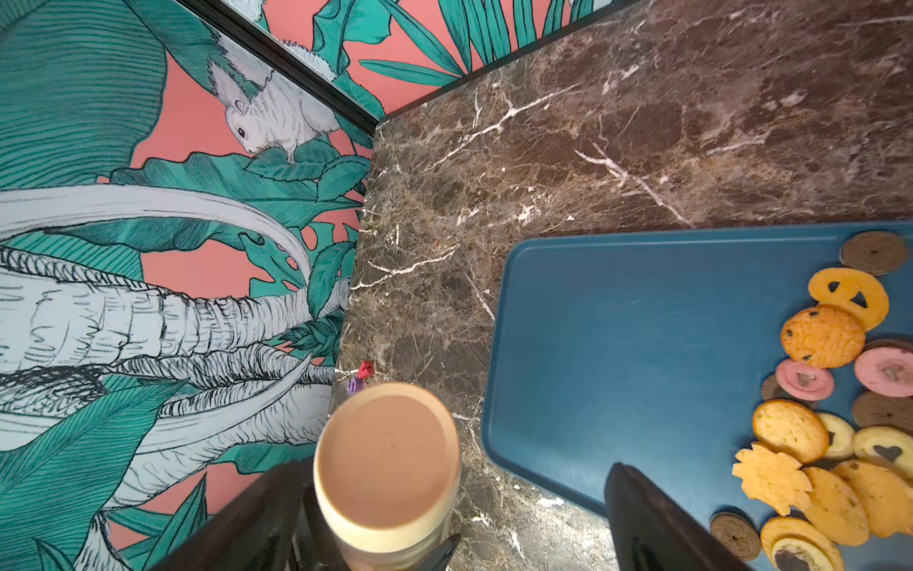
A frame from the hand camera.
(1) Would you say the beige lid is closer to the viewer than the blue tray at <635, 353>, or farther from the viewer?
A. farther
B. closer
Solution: B
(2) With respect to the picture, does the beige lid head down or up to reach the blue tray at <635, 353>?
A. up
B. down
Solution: A
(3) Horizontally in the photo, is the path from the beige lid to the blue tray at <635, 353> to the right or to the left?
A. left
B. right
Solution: B
